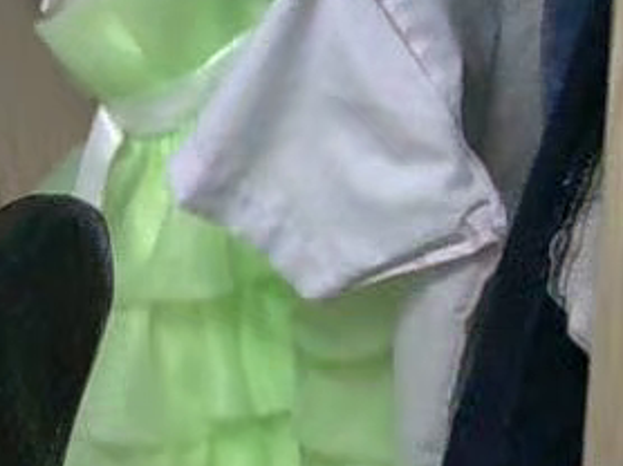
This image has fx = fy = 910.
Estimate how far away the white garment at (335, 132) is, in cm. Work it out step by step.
Physical span ≈ 13.3 cm
Endpoints: (199, 121), (469, 144)
Apparent span = √((469 − 199)² + (144 − 121)²) = 271 px
Depth = focal length × physical span ÷ apparent span = 910 × 13.3 ÷ 271 = 44.7 cm
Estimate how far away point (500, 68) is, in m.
0.451
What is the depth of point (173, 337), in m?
0.623
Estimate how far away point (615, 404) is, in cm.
23.2
